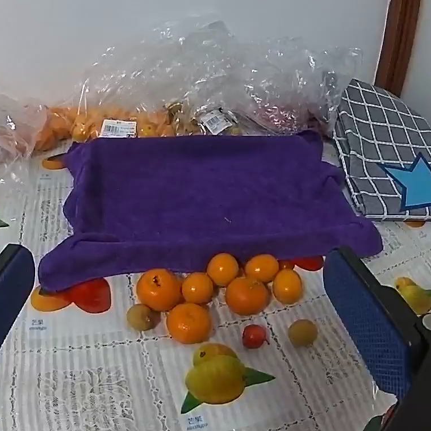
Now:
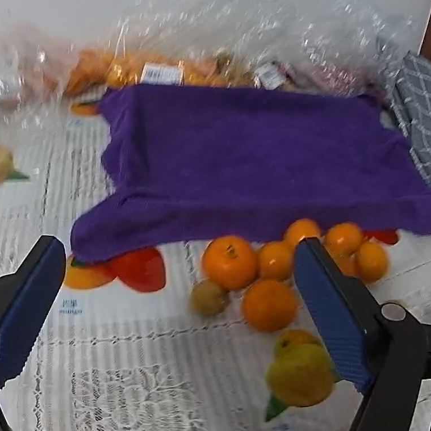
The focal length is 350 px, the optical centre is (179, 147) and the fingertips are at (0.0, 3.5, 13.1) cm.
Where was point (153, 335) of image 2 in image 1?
[99, 345]
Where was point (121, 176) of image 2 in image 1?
[76, 223]
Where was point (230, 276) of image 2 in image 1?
[156, 301]
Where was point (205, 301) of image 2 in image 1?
[135, 320]
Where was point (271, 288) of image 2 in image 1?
[187, 310]
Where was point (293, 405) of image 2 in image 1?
[206, 402]
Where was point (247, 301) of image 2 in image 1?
[169, 320]
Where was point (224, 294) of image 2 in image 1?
[153, 314]
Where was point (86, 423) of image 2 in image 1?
[46, 408]
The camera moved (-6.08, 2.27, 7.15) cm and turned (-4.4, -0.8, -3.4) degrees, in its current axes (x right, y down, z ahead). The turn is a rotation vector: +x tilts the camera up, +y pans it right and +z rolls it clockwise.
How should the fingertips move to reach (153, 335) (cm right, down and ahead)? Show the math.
In image 1: (99, 345)
Lens distortion: too large to triangulate
Depth ≈ 21.7 cm
Right of the camera ≈ -1.8 cm
Down from the camera ≈ 13.0 cm
Offset = (right, down, depth) − fingertips = (-1.8, 13.0, 21.7) − (0.0, 3.5, 13.1) = (-1.8, 9.5, 8.6) cm
Between the fingers? no
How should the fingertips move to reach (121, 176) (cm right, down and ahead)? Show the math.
In image 1: (76, 223)
Lens distortion: too large to triangulate
Depth ≈ 29.6 cm
Right of the camera = (x − centre x) × depth / focal length = (121 − 179) × 29.6 / 350 = -4.9 cm
Down from the camera = (y − centre y) × depth / focal length = (176 − 147) × 29.6 / 350 = 2.5 cm
Offset = (right, down, depth) − fingertips = (-4.9, 2.5, 29.6) − (0.0, 3.5, 13.1) = (-4.9, -1.0, 16.5) cm
Between the fingers? no
